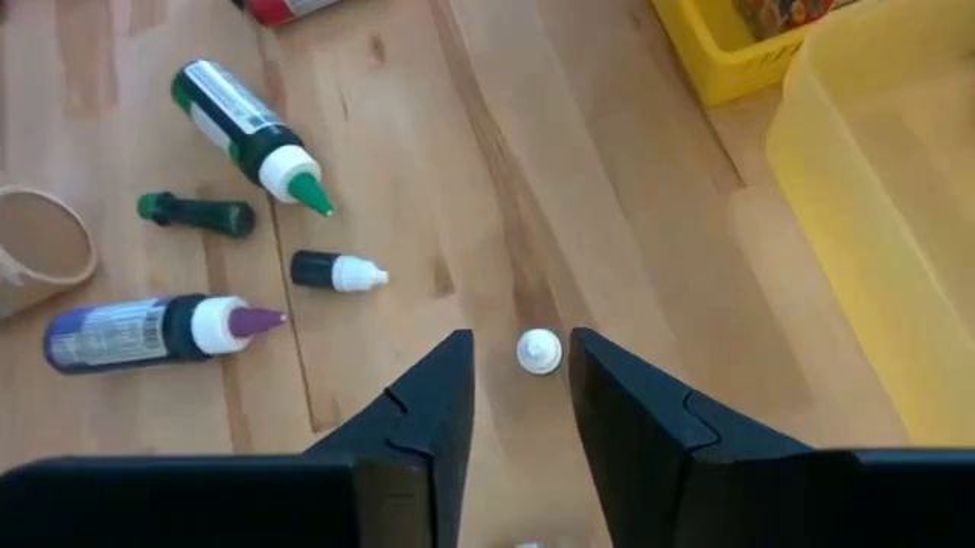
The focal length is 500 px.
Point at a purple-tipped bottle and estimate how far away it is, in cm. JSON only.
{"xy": [145, 331], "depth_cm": 23.2}
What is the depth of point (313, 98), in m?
0.285
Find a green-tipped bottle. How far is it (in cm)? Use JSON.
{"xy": [250, 130], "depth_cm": 24.6}
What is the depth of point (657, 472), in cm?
6.8
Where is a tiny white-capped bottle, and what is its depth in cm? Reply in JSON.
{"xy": [537, 353], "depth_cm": 21.6}
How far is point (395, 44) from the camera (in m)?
0.283
